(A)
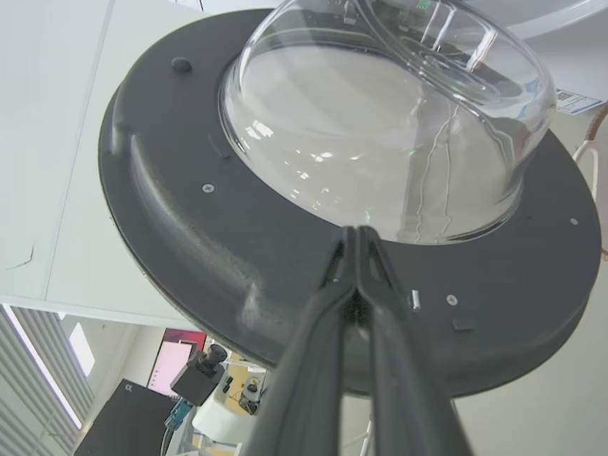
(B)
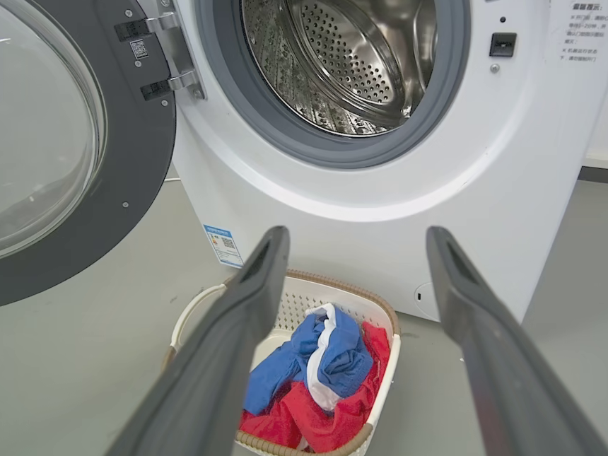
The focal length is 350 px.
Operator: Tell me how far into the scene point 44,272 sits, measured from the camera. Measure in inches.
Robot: 19.4 inches
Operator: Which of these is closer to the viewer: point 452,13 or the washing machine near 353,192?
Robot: point 452,13
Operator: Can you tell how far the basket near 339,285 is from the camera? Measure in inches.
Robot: 21.5 inches
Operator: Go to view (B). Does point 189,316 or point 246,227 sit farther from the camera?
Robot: point 246,227
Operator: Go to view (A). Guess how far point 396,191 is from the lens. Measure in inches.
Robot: 9.1 inches
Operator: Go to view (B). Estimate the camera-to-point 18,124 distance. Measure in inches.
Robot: 16.0 inches
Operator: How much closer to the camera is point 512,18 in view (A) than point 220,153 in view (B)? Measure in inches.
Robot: 6.2 inches
